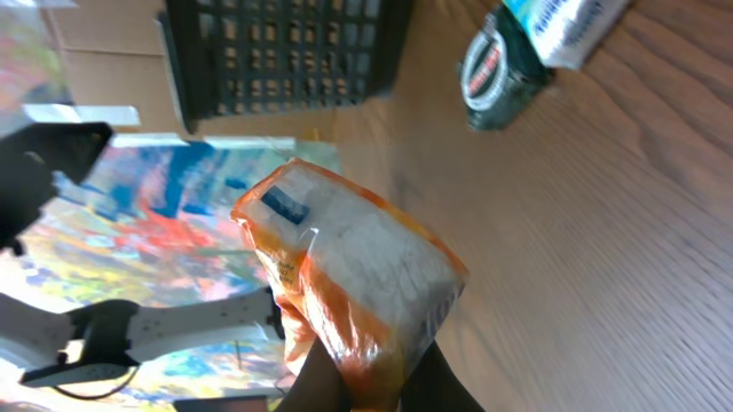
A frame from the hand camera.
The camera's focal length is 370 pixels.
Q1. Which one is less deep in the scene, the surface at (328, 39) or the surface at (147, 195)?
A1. surface at (328, 39)

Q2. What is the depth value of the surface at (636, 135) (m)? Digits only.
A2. 0.18

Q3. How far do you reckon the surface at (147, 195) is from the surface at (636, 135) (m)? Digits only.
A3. 1.13

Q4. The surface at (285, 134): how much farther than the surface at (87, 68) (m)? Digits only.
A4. 0.20

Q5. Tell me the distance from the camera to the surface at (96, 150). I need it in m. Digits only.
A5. 0.36

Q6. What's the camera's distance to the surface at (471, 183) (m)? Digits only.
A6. 0.33

